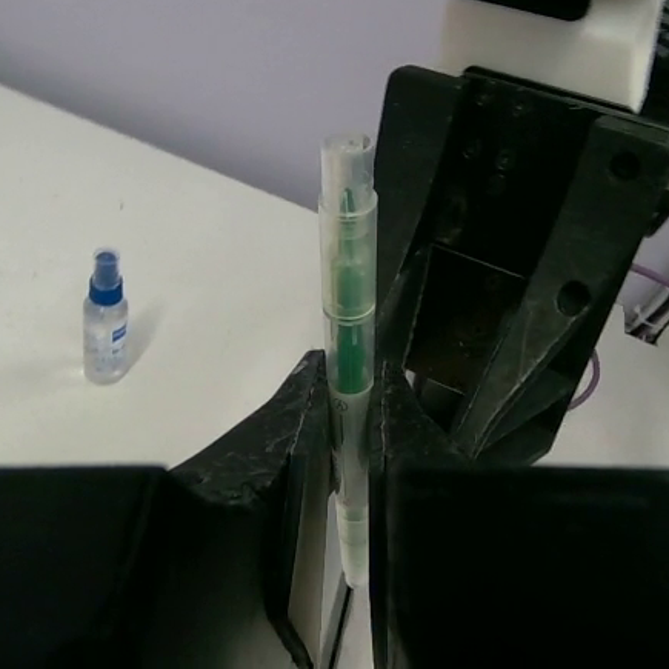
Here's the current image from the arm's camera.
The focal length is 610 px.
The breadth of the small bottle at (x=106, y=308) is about 1.2 inches.
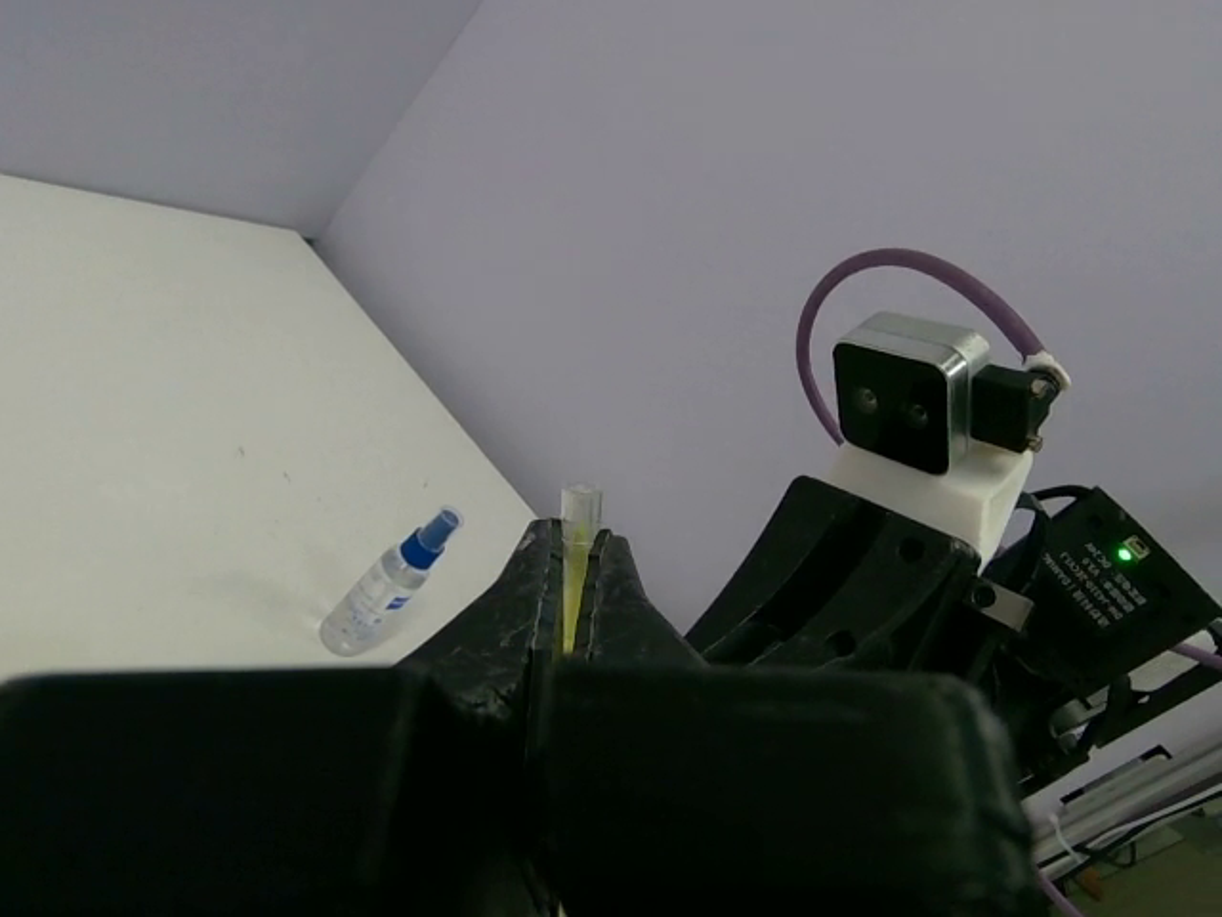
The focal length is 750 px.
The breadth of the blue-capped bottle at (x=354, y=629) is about 1.2 inches.
